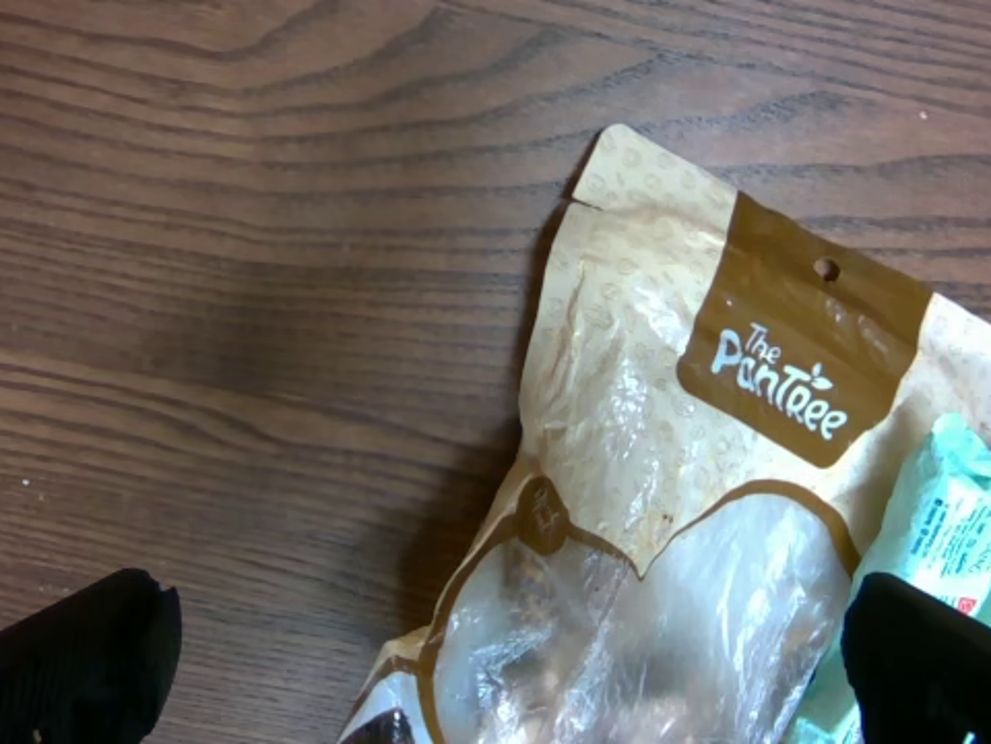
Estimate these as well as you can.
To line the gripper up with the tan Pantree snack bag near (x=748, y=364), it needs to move 0.071 metres to the right.
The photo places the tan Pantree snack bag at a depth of 0.182 metres.
